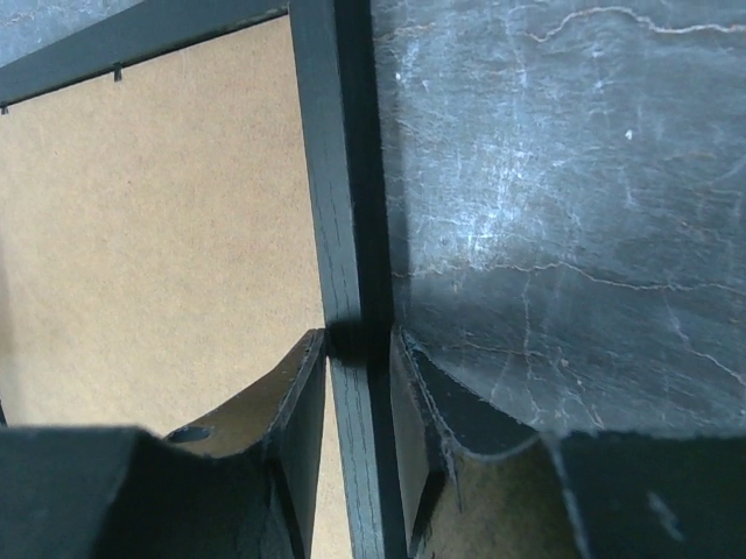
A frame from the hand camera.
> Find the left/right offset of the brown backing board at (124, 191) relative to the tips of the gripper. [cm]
10.5 centimeters left
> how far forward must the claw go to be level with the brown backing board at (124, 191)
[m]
0.091 meters
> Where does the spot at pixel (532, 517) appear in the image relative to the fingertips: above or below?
below
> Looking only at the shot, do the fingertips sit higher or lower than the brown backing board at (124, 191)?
lower
